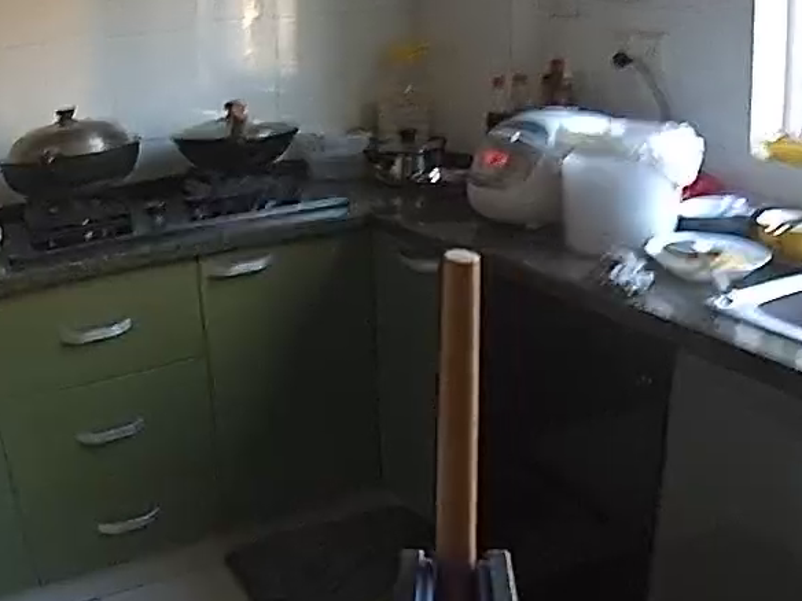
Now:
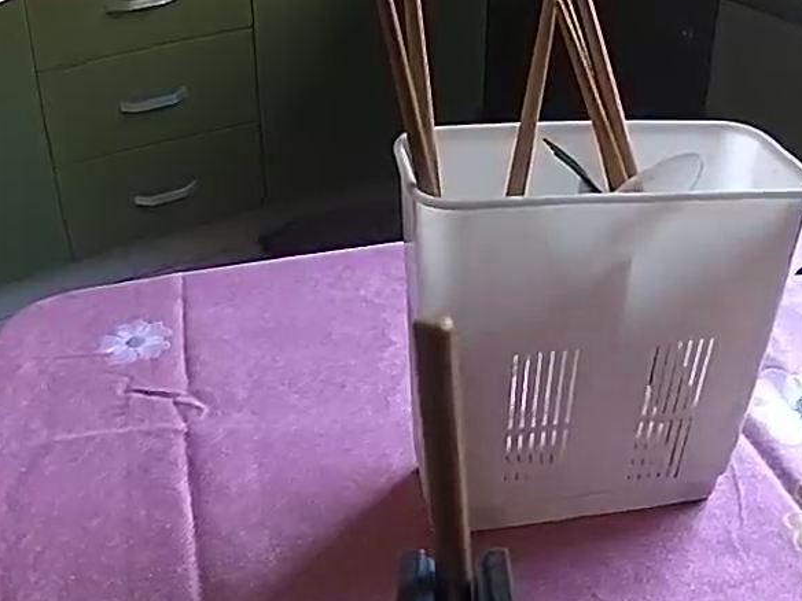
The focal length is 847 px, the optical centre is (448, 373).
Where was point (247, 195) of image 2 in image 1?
[210, 519]
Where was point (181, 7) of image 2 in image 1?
[133, 338]
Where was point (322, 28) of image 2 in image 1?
[276, 351]
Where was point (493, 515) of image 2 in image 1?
out of view
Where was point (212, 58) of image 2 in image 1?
[167, 387]
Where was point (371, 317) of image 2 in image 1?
out of view
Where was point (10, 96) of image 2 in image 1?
out of view
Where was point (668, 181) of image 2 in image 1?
out of view
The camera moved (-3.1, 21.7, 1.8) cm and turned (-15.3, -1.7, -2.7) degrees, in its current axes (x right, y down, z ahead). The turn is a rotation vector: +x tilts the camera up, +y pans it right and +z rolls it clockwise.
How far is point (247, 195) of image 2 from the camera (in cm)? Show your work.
In image 1: (210, 519)
Lens distortion: too large to triangulate
Depth ≈ 190.5 cm
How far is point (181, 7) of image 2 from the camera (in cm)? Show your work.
In image 1: (133, 338)
Lens distortion: too large to triangulate
Depth ≈ 156.2 cm
